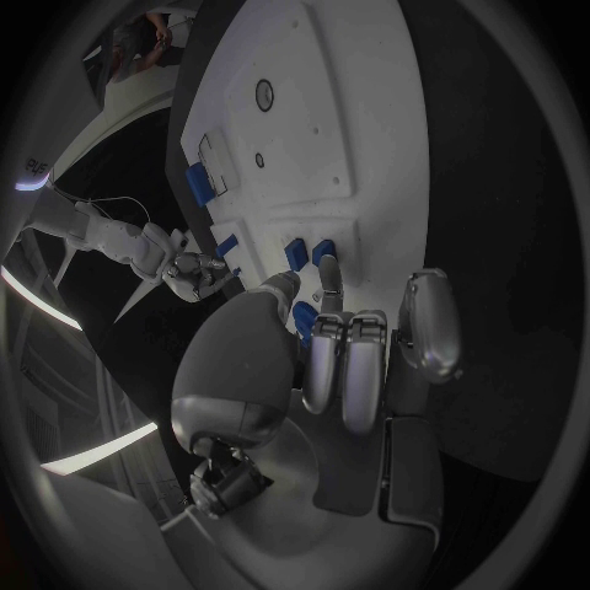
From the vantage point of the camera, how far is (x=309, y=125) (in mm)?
93

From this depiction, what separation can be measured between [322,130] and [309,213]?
6.5cm

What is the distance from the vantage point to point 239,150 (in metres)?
0.16

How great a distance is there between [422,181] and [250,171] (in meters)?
0.16

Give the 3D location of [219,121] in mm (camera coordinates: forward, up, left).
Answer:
(151, 173, 98)

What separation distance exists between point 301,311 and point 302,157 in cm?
16.7

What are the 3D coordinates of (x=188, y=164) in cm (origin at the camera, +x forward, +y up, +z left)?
(29.4, 24.3, 25.4)

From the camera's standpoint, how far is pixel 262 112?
0.11m

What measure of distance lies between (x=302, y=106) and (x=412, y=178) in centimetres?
8.0

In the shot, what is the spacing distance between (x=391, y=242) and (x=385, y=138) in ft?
0.19

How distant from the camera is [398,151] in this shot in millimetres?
74

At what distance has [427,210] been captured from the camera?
0.08 metres

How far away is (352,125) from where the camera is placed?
0.273 ft

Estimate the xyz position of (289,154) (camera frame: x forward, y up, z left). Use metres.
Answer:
(0.116, 0.090, 0.007)

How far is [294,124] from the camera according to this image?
0.10m

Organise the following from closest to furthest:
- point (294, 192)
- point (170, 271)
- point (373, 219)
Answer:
point (373, 219), point (294, 192), point (170, 271)

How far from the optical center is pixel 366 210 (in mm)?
111

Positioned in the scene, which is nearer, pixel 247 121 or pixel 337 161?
pixel 337 161

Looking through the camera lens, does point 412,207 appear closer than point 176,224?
Yes

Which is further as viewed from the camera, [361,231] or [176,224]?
[176,224]

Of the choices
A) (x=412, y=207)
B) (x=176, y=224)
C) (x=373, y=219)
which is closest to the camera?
(x=412, y=207)

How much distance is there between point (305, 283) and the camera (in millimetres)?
218

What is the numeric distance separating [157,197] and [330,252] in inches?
60.77
